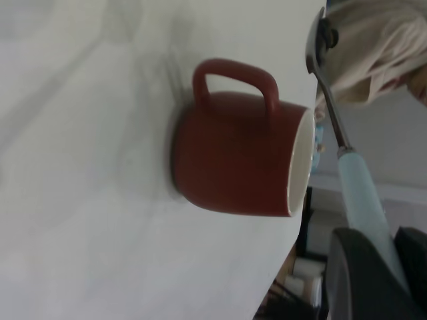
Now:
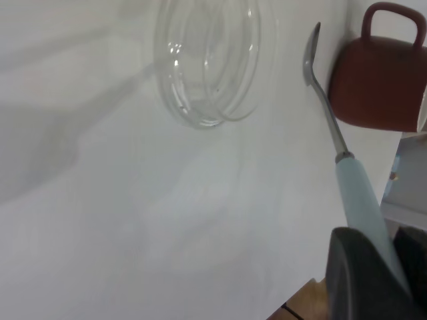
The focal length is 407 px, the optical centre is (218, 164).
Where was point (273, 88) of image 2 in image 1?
[32, 264]
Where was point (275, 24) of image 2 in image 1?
out of view
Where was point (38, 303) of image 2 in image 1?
out of view
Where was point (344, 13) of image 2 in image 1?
[163, 77]
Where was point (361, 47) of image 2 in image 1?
[198, 119]
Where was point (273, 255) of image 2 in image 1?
out of view
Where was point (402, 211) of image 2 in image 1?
[334, 181]
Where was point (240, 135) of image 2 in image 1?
out of view
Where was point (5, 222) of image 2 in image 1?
out of view
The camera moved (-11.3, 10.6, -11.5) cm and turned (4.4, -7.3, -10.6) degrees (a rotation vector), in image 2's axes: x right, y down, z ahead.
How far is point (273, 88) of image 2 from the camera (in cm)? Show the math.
In image 1: (32, 264)
Lens distortion: small
With the camera's turn undone = (32, 264) rotated by (-4.4, 7.3, 10.6) degrees = (71, 261)
Shift in x = 71 - 273 = -202 px
Pixels from centre = 71 - 218 = -147 px
Depth = (focal length * move right - pixels from centre * move ahead) / shift = (407 * (-11.3) - (-147) * (-11.5)) / (-202) = (-4599.1 - 1690.5) / (-202) = -6289.6 / (-202) = 31.1 cm
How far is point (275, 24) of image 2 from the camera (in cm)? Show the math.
In image 1: out of view, so can't triangulate
Depth ≈ 28.9 cm
